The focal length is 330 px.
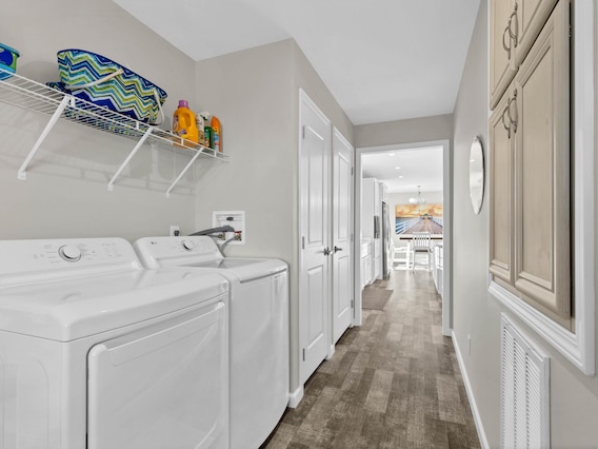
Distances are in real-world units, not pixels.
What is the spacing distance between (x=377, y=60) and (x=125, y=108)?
1.82 m

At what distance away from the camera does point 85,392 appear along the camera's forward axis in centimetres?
80

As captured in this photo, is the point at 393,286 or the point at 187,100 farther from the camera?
the point at 393,286

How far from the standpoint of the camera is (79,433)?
31.0 inches

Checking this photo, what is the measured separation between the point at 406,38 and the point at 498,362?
1967 millimetres

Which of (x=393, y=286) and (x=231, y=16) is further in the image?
(x=393, y=286)

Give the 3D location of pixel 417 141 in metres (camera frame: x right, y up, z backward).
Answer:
(1.32, 0.92, -3.70)

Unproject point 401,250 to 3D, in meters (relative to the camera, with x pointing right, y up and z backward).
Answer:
(3.21, -0.81, -10.40)

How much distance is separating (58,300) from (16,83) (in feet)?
3.45

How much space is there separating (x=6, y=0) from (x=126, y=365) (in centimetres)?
151

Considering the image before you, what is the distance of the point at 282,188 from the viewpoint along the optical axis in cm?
212

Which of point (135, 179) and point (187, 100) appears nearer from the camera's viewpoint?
point (135, 179)

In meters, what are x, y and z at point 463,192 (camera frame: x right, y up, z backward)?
(1.26, 0.25, -2.56)

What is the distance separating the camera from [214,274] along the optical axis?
1384 mm

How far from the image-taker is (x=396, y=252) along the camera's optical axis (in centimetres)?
1115

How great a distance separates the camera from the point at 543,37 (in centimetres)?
85

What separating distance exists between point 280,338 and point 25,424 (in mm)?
1238

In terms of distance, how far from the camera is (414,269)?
29.0 feet

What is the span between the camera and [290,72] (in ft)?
6.93

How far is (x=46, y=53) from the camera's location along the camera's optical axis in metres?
1.44

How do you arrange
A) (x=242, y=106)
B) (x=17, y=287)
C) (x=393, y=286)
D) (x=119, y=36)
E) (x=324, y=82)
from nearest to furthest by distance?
(x=17, y=287)
(x=119, y=36)
(x=242, y=106)
(x=324, y=82)
(x=393, y=286)

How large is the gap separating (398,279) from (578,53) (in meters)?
7.07

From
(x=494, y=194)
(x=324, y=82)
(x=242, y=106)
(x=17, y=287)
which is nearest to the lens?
(x=17, y=287)
